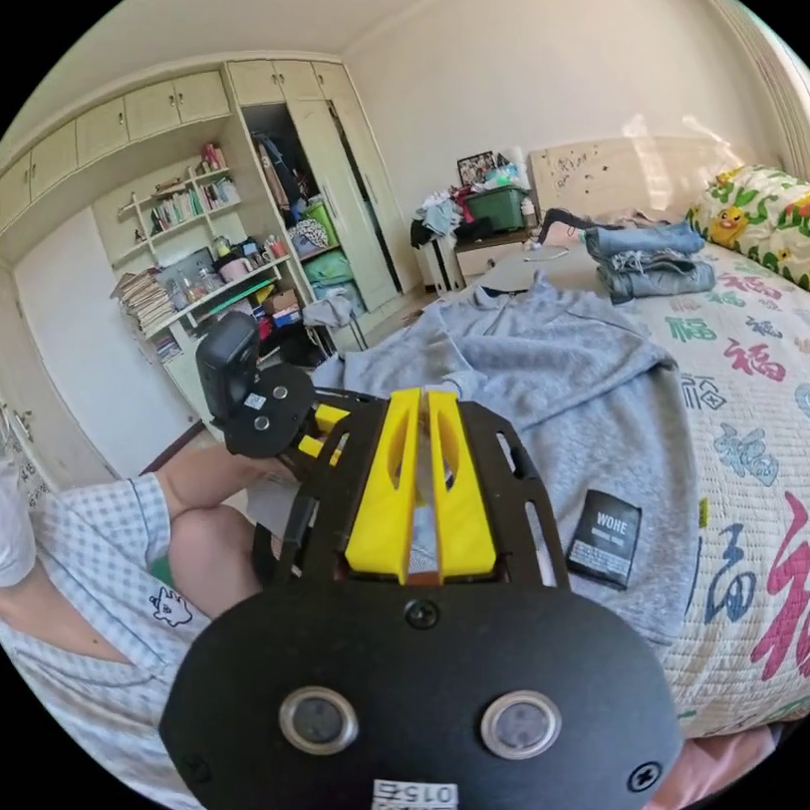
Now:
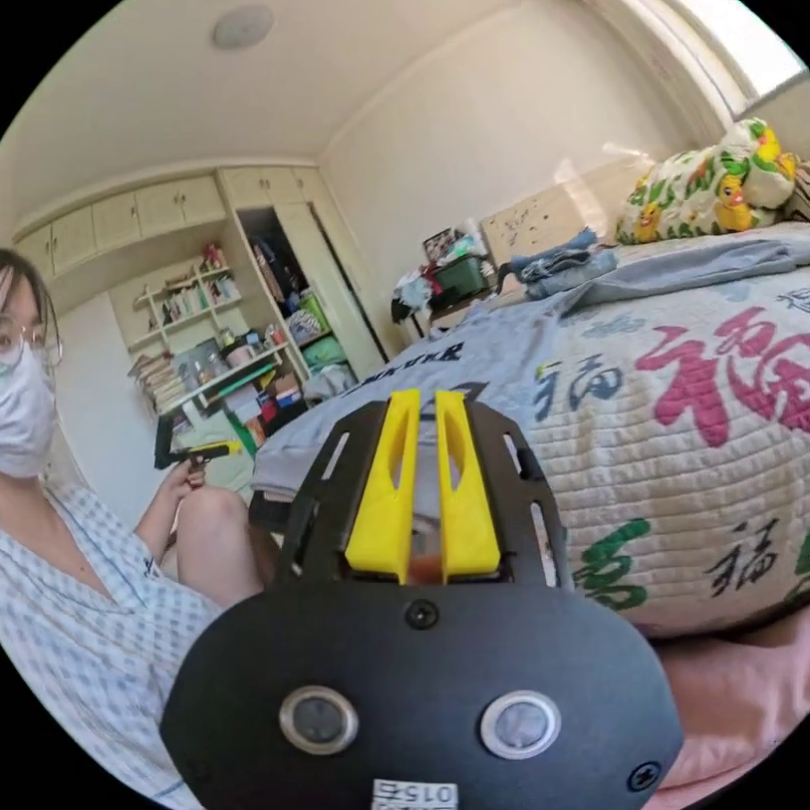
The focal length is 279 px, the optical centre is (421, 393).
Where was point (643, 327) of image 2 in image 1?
[776, 477]
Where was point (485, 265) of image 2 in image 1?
[527, 202]
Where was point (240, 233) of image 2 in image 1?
[244, 132]
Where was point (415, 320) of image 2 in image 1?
[437, 247]
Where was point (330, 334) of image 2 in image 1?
[338, 248]
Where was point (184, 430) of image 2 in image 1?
[171, 354]
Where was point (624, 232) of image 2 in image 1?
[697, 222]
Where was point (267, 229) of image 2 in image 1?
[276, 127]
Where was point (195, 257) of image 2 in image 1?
[191, 158]
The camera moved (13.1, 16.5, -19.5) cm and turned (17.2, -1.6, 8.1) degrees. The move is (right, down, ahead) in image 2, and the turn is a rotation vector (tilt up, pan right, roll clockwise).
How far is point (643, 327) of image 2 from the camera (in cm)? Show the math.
Same point in image 1: (776, 477)
Lens distortion: too large to triangulate
Depth by eye ~ 30.3 cm
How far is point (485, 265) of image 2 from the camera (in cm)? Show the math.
Same point in image 1: (527, 202)
Lens distortion: too large to triangulate
Depth by eye ~ 253.7 cm
